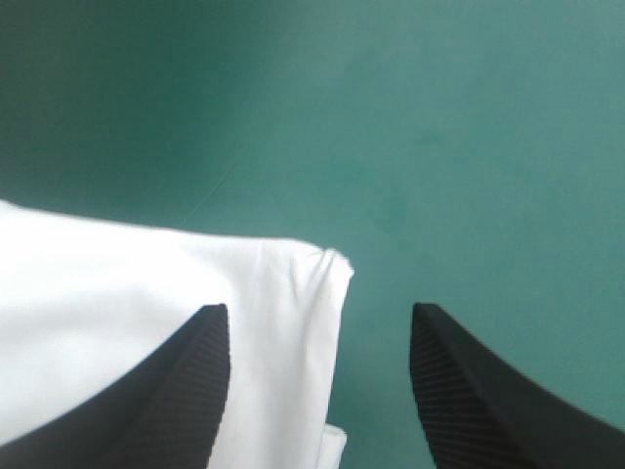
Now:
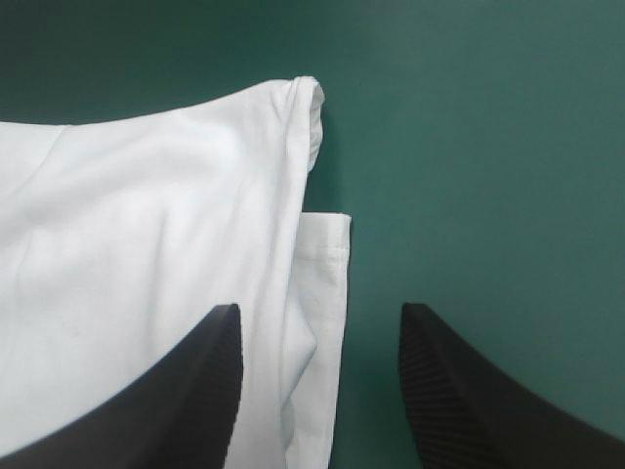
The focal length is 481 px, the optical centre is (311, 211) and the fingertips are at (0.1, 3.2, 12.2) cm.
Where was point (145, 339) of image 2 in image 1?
out of view
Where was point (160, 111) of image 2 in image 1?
[145, 225]
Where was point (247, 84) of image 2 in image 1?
[258, 232]
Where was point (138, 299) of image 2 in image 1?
out of view
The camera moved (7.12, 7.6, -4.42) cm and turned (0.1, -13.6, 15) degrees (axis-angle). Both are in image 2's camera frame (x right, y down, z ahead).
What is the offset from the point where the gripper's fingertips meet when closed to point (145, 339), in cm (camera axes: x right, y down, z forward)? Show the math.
In image 1: out of view, so can't triangulate
Depth ≈ 24.6 cm
Right of the camera = (x - centre x) * depth / focal length = (145 - 311) * 24.6 / 481 = -8.5 cm
Down from the camera = (y - centre y) * depth / focal length = (339 - 211) * 24.6 / 481 = 6.5 cm
From the fingertips = (right, down, depth) - fingertips = (-8.5, 6.5, 24.6) - (0.1, 3.2, 12.2) = (-8.6, 3.3, 12.4) cm
If I closed now, would that point be between the fingertips? no
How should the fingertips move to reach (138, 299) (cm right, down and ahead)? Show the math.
In image 1: out of view, so can't triangulate
Depth ≈ 25.4 cm
Right of the camera = (x - centre x) * depth / focal length = (138 - 311) * 25.4 / 481 = -9.1 cm
Down from the camera = (y - centre y) * depth / focal length = (299 - 211) * 25.4 / 481 = 4.6 cm
From the fingertips = (right, down, depth) - fingertips = (-9.1, 4.6, 25.4) - (0.1, 3.2, 12.2) = (-9.2, 1.4, 13.2) cm
If I closed now, would that point be between the fingertips? no
